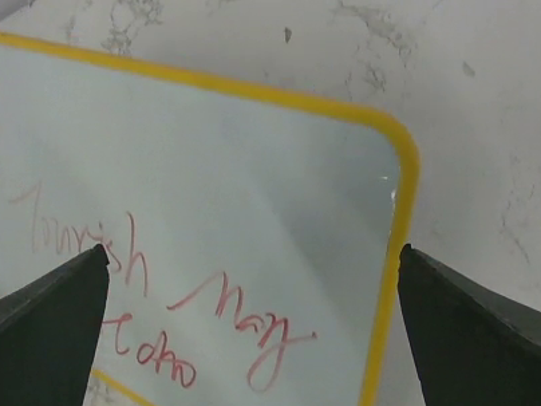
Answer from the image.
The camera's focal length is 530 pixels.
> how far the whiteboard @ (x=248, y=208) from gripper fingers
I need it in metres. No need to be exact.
0.08 metres.
